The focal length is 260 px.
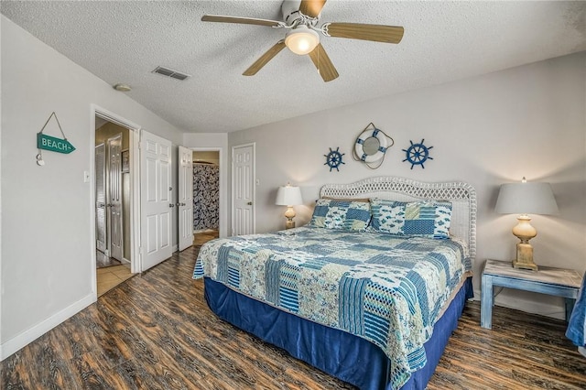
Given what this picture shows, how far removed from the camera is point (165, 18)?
6.24 feet

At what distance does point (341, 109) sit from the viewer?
3848mm

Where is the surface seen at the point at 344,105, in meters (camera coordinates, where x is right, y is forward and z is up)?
(0.74, 3.79, 1.28)

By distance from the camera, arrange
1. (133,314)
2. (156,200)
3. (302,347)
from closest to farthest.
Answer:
(302,347) → (133,314) → (156,200)

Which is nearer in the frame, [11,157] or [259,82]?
[11,157]

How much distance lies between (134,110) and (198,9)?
2.31 meters

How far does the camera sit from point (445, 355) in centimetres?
189

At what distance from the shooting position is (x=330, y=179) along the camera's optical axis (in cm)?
399

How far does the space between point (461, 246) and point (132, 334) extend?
9.73 feet

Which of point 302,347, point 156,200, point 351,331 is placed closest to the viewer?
point 351,331

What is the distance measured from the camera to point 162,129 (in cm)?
445

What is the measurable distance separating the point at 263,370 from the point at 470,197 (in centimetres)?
263

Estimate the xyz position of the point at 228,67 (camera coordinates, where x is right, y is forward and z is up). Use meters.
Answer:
(-0.64, 2.63, 1.27)

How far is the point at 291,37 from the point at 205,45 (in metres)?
0.95

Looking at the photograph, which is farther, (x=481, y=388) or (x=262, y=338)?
(x=262, y=338)

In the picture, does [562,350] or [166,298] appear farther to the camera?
[166,298]

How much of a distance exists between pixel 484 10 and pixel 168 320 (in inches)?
136

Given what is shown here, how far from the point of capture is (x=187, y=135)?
5453mm

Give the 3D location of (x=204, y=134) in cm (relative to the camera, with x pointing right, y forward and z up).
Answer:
(-184, 549, 127)

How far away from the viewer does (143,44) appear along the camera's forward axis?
7.31ft

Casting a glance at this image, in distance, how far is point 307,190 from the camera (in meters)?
4.29

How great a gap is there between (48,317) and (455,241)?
367 cm

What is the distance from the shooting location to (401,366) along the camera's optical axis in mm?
1230
